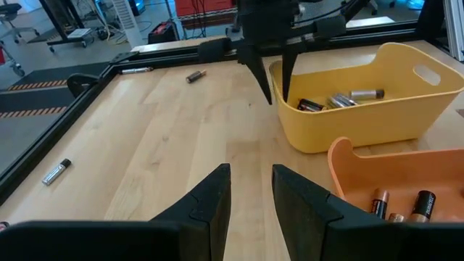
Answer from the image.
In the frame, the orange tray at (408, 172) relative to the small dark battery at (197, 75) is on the right.
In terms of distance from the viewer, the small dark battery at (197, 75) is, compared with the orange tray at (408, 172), farther.
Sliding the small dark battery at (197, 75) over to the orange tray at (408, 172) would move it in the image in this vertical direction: down.
